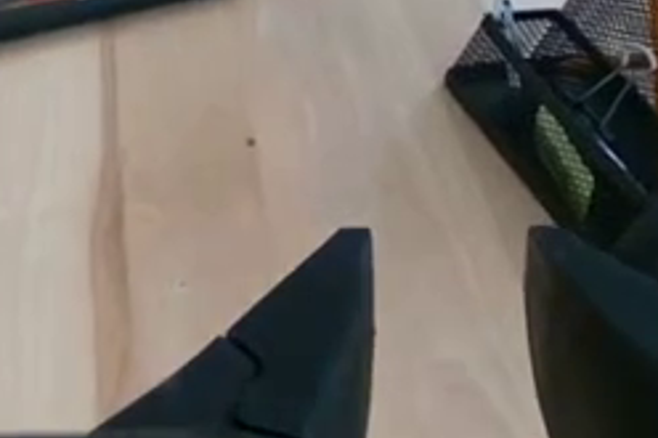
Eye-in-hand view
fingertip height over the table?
13 cm
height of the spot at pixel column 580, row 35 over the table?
4 cm
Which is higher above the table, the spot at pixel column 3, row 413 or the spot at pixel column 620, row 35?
the spot at pixel column 620, row 35
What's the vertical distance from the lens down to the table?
20 cm
